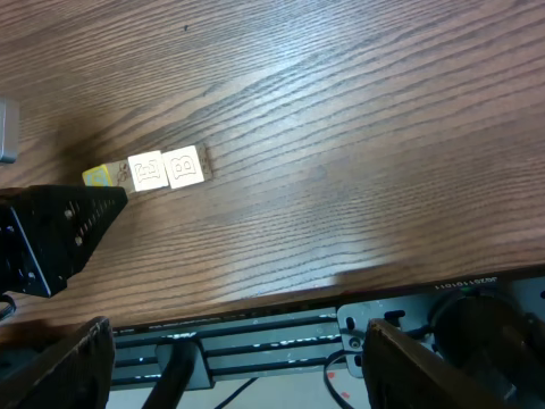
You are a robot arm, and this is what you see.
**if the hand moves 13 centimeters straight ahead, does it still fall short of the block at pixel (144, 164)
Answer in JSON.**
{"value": true}

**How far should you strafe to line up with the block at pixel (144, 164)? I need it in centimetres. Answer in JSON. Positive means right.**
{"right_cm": -7.8}

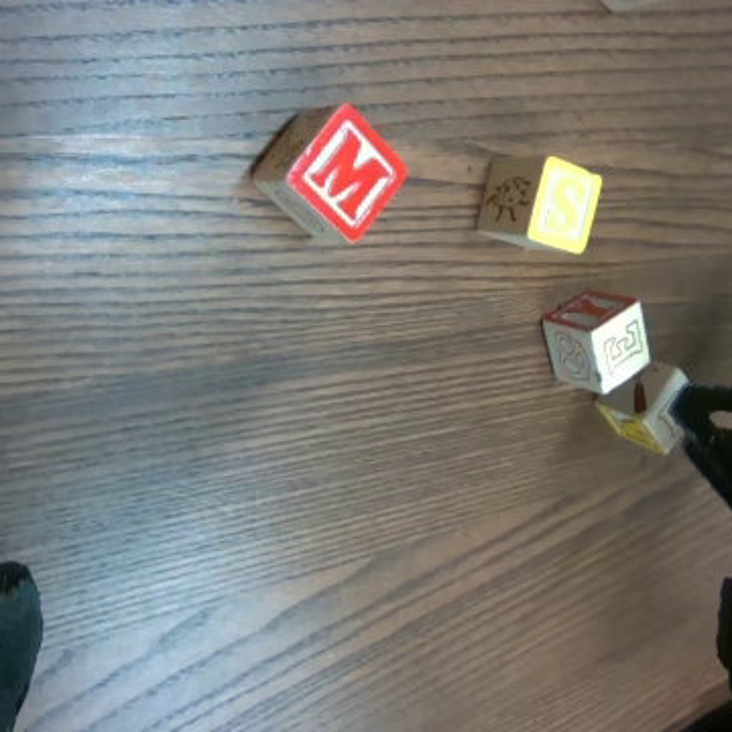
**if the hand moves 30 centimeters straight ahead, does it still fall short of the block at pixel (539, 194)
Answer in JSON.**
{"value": false}

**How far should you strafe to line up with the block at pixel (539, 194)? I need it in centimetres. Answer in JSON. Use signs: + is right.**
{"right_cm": 5.9}

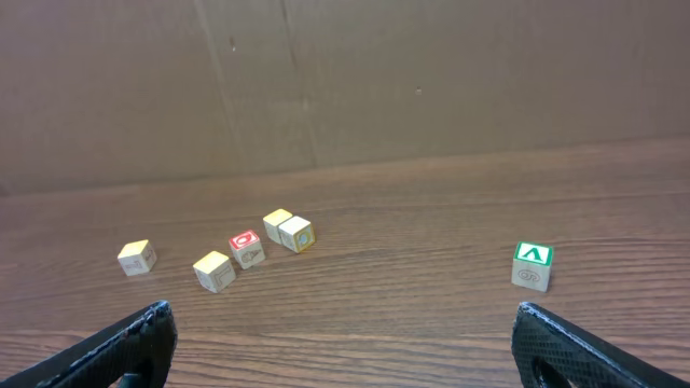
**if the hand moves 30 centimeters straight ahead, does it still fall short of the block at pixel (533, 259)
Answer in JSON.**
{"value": false}

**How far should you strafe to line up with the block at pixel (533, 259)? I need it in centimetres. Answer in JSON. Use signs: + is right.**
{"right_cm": 16.9}

